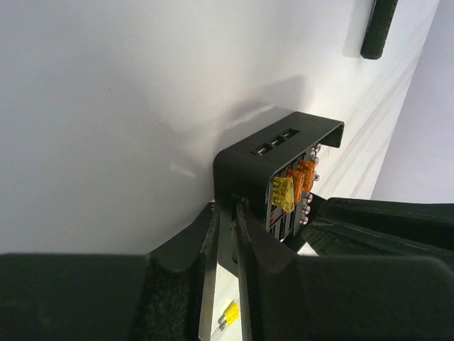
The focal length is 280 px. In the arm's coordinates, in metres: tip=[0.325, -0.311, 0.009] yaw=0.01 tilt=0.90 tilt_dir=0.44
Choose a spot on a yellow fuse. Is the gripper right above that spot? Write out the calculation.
Yellow fuse: at (282, 198)
Where the gripper would land: (215, 205)
Offset right in the picture ≈ 0.019 m
Offset up in the picture ≈ 0.008 m
Picture right, in the arm's axes = (cos(yaw), sin(yaw)) = (cos(0.01), sin(0.01)) = (1.000, 0.010)
Picture up, in the arm's axes = (-sin(yaw), cos(yaw)) = (-0.010, 1.000)
Move = offset right × picture right + offset up × picture up = 0.019 × (1.000, 0.010) + 0.008 × (-0.010, 1.000) = (0.019, 0.008) m
New position = tip + move = (0.325, -0.311) + (0.019, 0.008) = (0.344, -0.303) m
Length of the move = √(0.019² + 0.008²) = 0.021 m
Lined up (within 0.02 m)? 0.021 ≥ 0.02, so no
